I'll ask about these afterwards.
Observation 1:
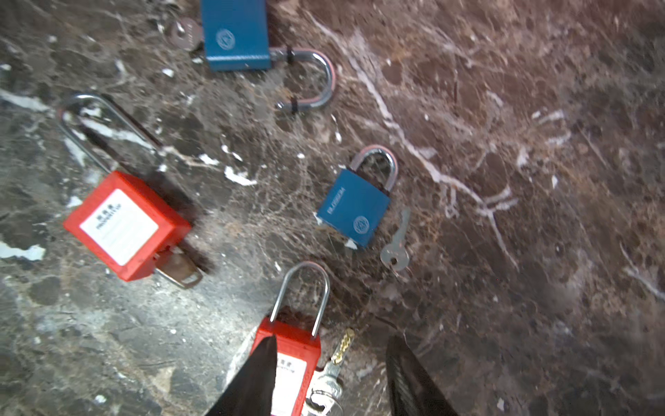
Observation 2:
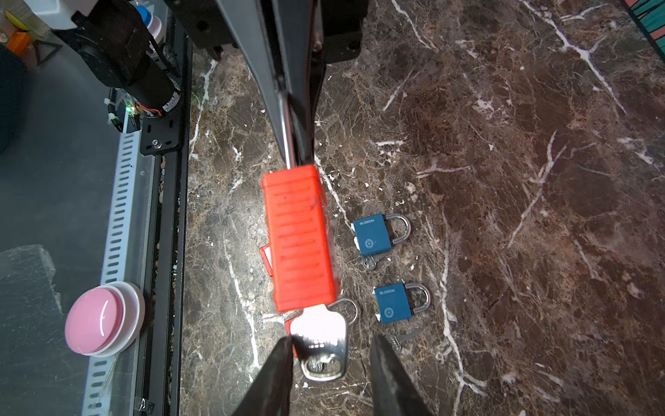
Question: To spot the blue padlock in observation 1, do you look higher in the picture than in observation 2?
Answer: Yes.

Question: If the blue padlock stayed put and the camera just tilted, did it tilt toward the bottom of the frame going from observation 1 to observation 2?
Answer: No.

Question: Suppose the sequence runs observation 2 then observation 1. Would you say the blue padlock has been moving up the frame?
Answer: Yes.

